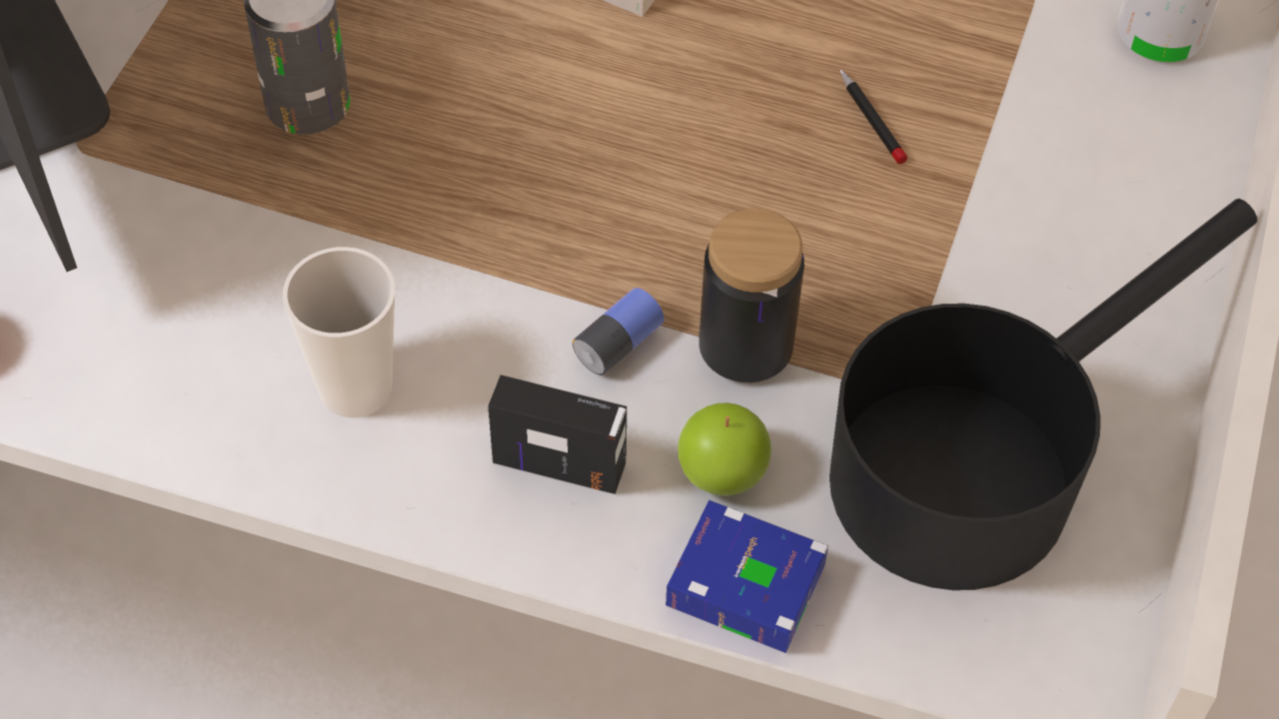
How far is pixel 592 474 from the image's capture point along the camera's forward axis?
1403mm

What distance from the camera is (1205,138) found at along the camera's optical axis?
1.606 metres

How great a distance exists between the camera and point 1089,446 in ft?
4.437

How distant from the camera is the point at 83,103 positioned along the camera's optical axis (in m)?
1.595

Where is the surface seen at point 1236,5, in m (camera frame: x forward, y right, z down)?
(1.688, 0.486, -0.288)

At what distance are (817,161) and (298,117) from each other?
0.396m

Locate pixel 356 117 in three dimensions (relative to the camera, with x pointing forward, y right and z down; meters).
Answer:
(1.605, -0.219, -0.187)

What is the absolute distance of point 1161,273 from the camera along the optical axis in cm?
139.2

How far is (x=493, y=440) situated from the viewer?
1404 millimetres

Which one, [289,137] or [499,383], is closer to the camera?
[499,383]

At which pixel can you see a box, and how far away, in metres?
(558, 433), 1.372 metres

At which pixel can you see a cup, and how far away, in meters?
(339, 307), 1.430 meters

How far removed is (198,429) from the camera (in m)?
1.441

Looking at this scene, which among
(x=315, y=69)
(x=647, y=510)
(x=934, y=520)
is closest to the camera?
(x=934, y=520)

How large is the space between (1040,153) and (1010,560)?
0.383m

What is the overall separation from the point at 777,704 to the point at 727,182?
0.751 metres

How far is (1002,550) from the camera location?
1336 mm

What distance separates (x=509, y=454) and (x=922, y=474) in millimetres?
284

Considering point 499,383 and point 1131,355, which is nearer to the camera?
point 499,383
